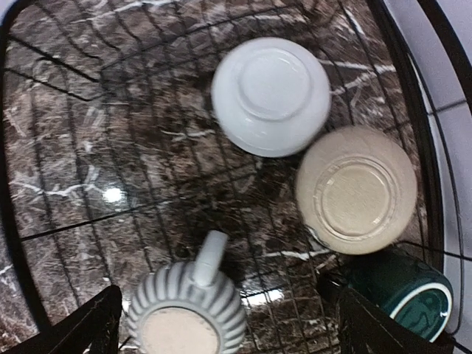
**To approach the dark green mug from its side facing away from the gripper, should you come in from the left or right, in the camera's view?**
Right.

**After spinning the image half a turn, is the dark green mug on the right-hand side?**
No.

